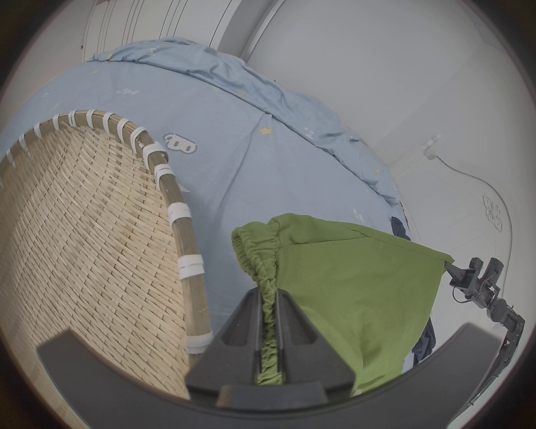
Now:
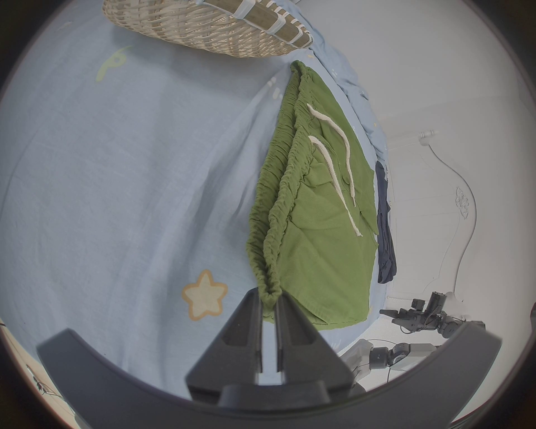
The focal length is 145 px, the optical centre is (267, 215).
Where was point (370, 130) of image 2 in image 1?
[374, 181]
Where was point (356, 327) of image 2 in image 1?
out of view
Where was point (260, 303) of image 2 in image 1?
on the gripper
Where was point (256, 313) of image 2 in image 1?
on the gripper
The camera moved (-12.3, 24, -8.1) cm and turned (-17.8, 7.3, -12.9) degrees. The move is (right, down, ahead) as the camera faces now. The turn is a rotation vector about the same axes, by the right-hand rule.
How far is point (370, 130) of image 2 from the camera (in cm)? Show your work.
Same point in image 1: (374, 181)
Lens distortion: too large to triangulate
Estimated depth ≈ 59.9 cm
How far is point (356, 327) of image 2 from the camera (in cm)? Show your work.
Same point in image 1: out of view, so can't triangulate
Estimated depth ≈ 31.5 cm
